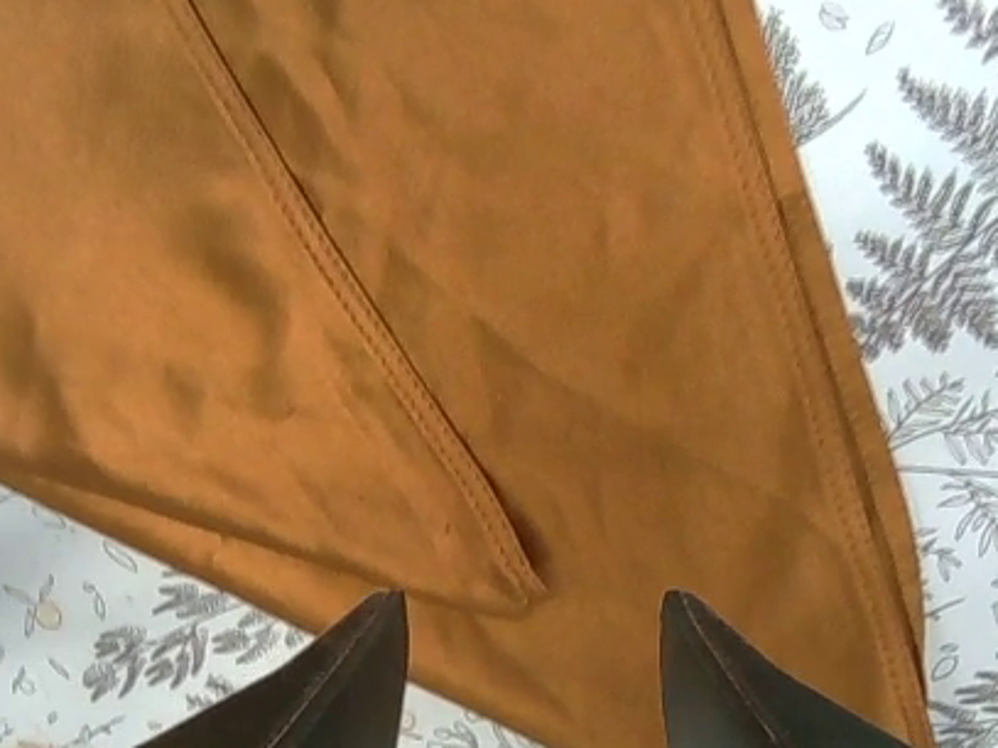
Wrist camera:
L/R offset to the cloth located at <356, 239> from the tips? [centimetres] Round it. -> left: 5 centimetres
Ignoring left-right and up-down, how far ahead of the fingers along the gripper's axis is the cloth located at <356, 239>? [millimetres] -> 134 millimetres
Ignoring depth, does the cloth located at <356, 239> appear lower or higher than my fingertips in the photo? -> higher
